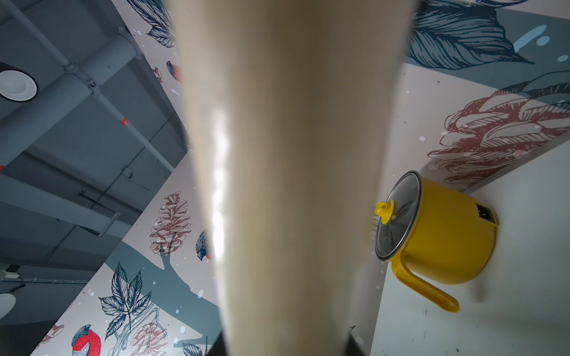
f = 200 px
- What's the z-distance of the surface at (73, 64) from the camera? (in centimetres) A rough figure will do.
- 138cm.
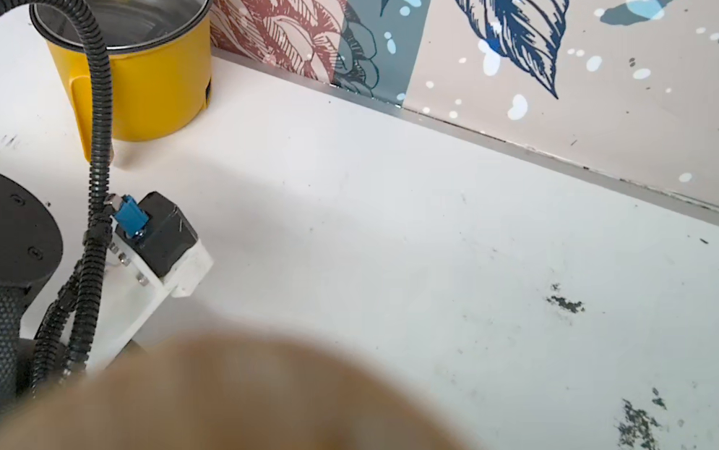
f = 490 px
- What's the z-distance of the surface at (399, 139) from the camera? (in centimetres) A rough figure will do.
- 53cm.
